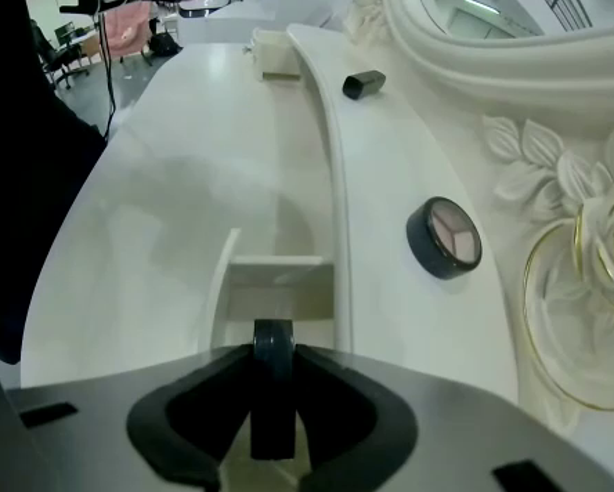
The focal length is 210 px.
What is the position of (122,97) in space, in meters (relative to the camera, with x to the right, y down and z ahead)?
(-1.702, -1.457, 1.259)

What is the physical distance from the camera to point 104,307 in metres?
0.128

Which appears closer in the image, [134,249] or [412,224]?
[412,224]

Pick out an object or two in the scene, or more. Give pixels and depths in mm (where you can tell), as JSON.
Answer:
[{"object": "white vanity", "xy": [179, 198], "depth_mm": 192}, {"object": "small open drawer", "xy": [275, 285]}, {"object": "round eyeshadow compact", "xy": [443, 235], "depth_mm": 110}, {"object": "thin dark round case", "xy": [271, 340], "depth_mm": 102}, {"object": "black lipstick tube", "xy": [365, 84], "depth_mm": 180}]

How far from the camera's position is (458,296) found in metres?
0.115

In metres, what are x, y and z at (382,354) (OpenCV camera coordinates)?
(0.037, 0.051, 0.091)

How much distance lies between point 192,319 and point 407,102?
0.327 metres

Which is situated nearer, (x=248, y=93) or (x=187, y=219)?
(x=187, y=219)

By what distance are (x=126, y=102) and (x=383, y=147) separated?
7.608ft

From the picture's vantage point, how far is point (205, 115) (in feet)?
0.853

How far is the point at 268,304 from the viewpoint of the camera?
165 millimetres

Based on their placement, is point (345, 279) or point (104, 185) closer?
point (345, 279)

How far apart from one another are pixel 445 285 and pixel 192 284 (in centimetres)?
18.7

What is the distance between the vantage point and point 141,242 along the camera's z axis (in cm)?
16.2

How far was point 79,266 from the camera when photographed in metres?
0.133

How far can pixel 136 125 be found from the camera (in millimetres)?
226

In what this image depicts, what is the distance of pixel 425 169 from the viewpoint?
6.40 inches

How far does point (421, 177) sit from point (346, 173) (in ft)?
0.221
